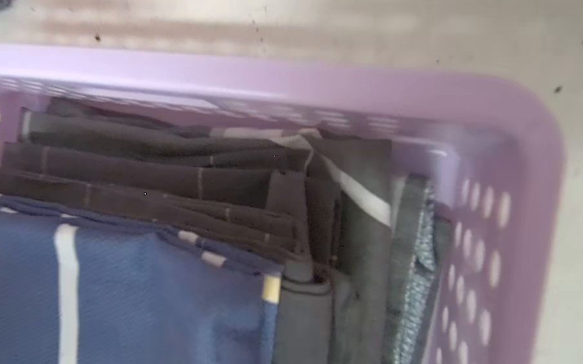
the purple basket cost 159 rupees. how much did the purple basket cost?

159 rupees

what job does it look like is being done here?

putting away or sorting folded fabric

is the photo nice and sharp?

no, it's a bit blurry

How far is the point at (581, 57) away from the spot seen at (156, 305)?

roughly 0.170 meters

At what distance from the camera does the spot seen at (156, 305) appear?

roughly 0.145 meters

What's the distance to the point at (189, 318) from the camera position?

roughly 0.138 meters

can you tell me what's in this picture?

a light purple plastic basket with holes in its sides holds folded dark grey and blue fabrics, some with pale stripes, on a pale surface.

